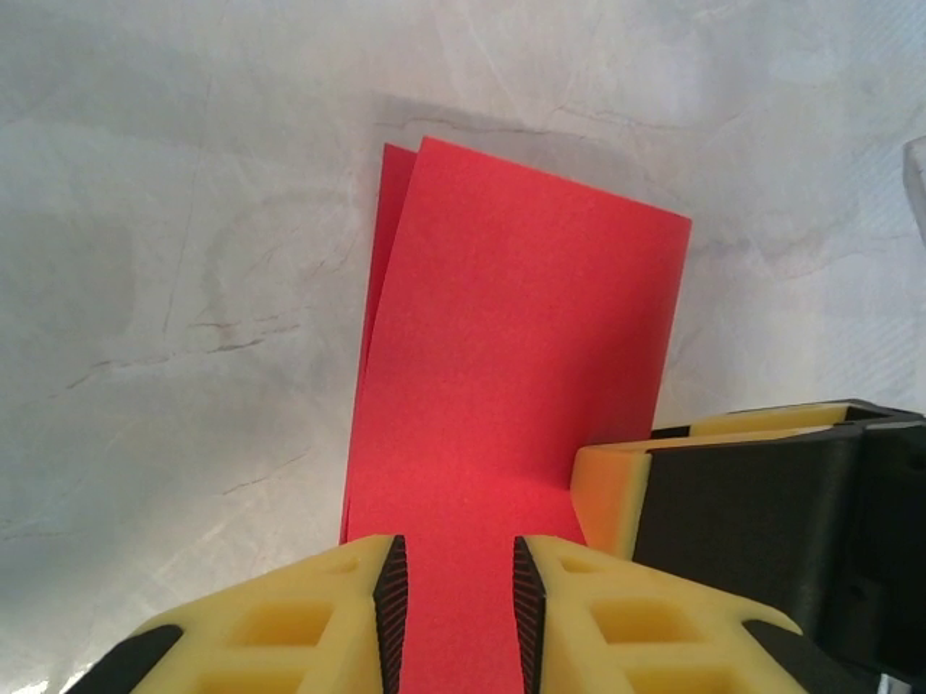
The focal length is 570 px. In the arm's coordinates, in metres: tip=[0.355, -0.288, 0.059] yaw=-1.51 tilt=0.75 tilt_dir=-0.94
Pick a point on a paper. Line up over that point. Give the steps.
Paper: at (521, 347)
Going straight down, the gripper lands at: (347, 499)
Gap right in the image ≈ 0.047 m
Gap up in the image ≈ 0.031 m
Image right, in the arm's axes = (cos(yaw), sin(yaw)) = (cos(-1.51), sin(-1.51)) = (0.061, -0.998)
Image up, in the arm's axes = (-sin(yaw), cos(yaw)) = (0.998, 0.061)
Move = gap right * image right + gap up * image up = 0.047 * (0.061, -0.998) + 0.031 * (0.998, 0.061) = (0.034, -0.045) m
New position = tip + move = (0.355, -0.288) + (0.034, -0.045) = (0.389, -0.333) m
Distance to move = sqrt(0.034^2 + (-0.045)^2) = 0.056 m
Lined up before the move (within 0.02 m)? 0.056 >= 0.02, so no
